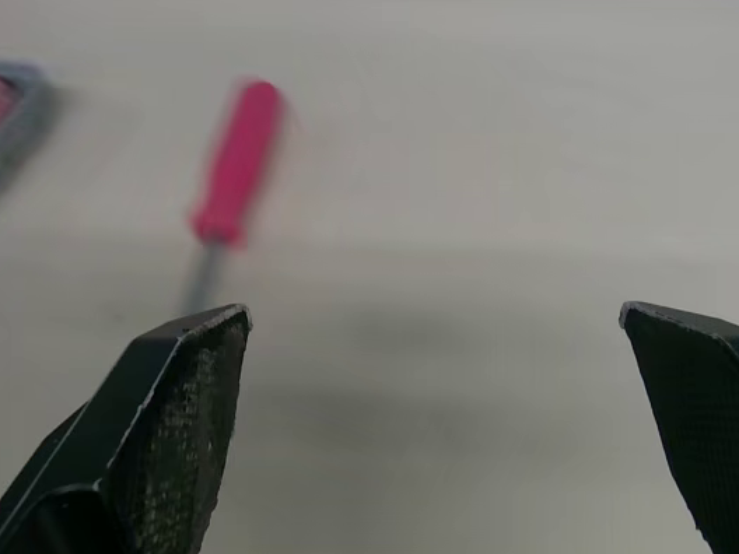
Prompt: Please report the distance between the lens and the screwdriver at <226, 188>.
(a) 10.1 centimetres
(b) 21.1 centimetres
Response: b

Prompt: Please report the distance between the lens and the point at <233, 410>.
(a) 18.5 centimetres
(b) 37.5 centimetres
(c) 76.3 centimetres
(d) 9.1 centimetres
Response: d

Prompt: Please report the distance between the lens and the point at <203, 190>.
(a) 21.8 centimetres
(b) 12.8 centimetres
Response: a

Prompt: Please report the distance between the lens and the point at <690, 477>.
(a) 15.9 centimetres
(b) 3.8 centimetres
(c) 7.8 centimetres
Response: c

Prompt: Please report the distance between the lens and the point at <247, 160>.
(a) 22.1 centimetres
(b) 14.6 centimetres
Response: a

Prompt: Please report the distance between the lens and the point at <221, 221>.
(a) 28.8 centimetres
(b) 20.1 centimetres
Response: b

